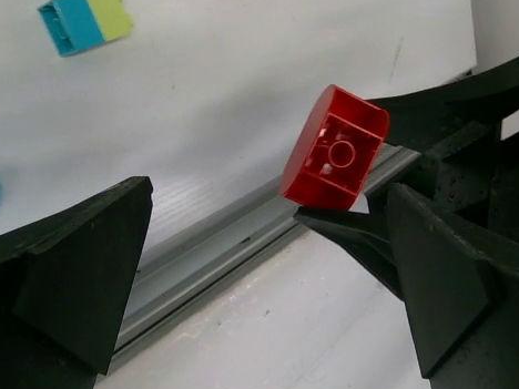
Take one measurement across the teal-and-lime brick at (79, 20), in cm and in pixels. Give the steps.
Actual span ≈ 4.8 cm
Edge pixels: (49, 31), (122, 5)
Apparent span = √((122 − 49)² + (31 − 5)²) = 77 px
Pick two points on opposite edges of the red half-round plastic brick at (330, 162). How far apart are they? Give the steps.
Actual span ≈ 5.9 cm
Edge pixels: (311, 205), (359, 99)
Apparent span = √((359 − 311)² + (205 − 99)²) = 116 px
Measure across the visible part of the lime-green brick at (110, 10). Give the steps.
Actual span ≈ 1.8 cm
Edge pixels: (95, 17), (122, 5)
Apparent span = √((122 − 95)² + (17 − 5)²) = 30 px
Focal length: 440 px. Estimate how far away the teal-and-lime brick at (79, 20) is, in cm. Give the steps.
Distance from the camera = focal length × actual span ÷ apparent span = 440 × 4.8 ÷ 77 = 27.4 cm
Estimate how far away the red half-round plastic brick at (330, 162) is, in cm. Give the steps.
Distance from the camera = focal length × actual span ÷ apparent span = 440 × 5.9 ÷ 116 = 22.4 cm
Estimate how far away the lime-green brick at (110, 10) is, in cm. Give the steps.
Distance from the camera = focal length × actual span ÷ apparent span = 440 × 1.8 ÷ 30 = 26.4 cm
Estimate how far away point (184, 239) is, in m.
0.348
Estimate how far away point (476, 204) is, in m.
0.217
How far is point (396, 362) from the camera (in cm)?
58.2
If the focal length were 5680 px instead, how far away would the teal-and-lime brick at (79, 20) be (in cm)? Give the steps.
Distance from the camera = focal length × actual span ÷ apparent span = 5680 × 4.8 ÷ 77 = 354.1 cm
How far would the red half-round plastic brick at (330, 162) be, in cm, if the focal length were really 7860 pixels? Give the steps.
Distance from the camera = focal length × actual span ÷ apparent span = 7860 × 5.9 ÷ 116 = 399.8 cm
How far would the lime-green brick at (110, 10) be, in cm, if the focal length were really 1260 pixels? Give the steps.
Distance from the camera = focal length × actual span ÷ apparent span = 1260 × 1.8 ÷ 30 = 75.6 cm
